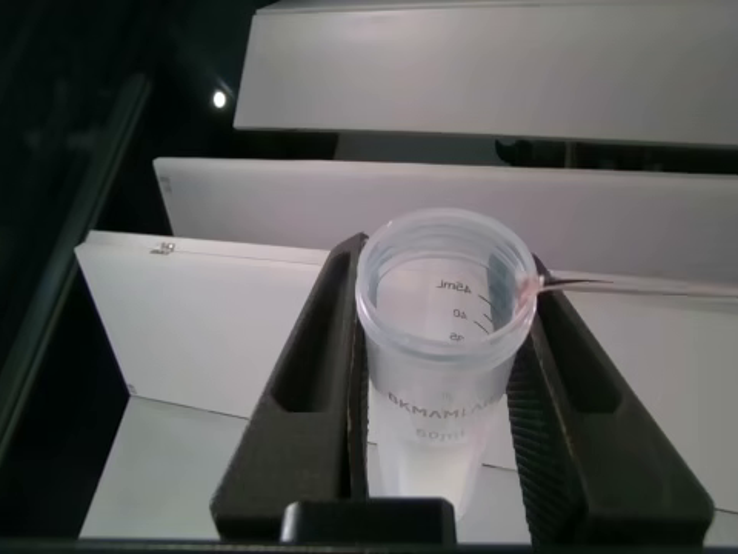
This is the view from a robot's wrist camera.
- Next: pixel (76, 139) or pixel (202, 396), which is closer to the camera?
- Pixel (202, 396)
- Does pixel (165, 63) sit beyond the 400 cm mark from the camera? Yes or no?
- No
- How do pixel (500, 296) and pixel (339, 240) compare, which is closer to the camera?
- Pixel (500, 296)
